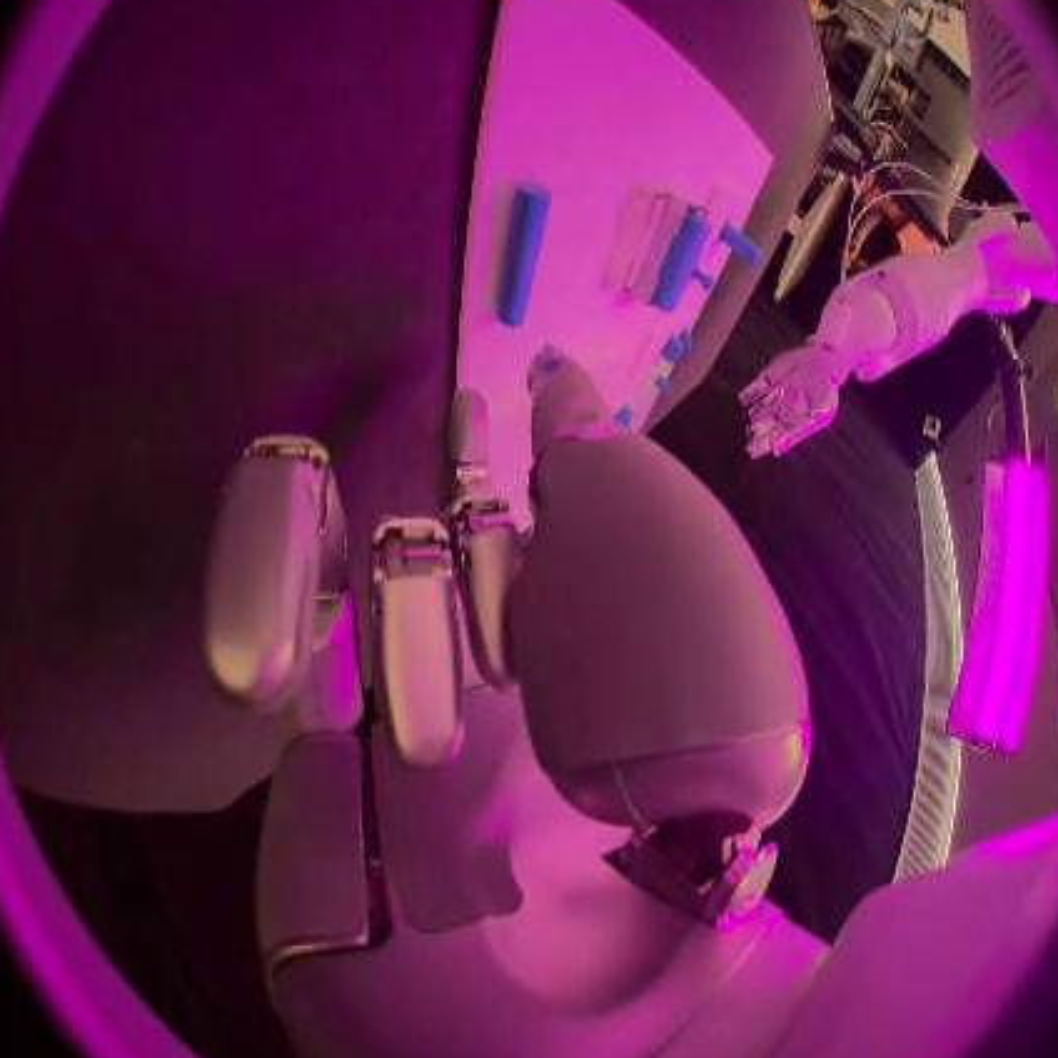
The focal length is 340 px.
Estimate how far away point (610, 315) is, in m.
0.229
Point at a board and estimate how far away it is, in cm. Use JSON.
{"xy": [600, 133], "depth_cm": 12.0}
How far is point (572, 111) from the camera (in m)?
0.104
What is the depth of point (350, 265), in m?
0.090
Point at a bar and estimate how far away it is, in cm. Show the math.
Position in the image: (525, 253)
Endpoints: (510, 325), (534, 188)
Span in the image = √((534 − 510)² + (325 − 188)²) = 139 px
Real span ≈ 4.7 cm
Depth = focal length × real span / span in the image = 340 × 4.7 / 139 = 11.5 cm
